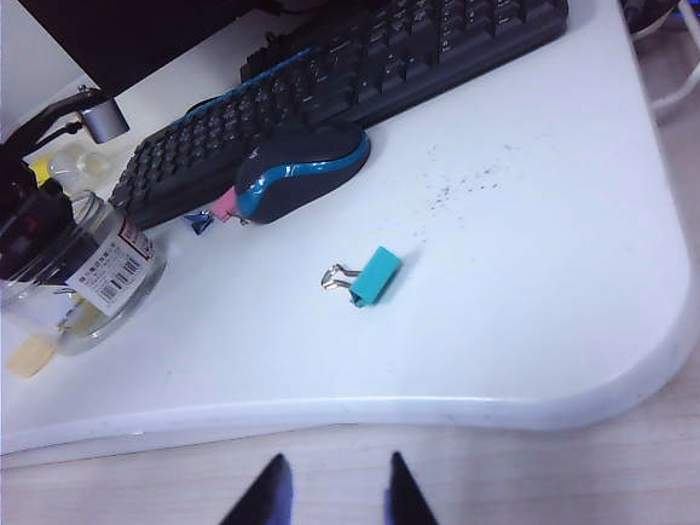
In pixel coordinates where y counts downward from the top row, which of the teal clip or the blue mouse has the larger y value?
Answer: the teal clip
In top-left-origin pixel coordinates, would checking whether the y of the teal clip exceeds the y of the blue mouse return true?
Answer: yes
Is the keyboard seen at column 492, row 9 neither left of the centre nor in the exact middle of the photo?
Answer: yes
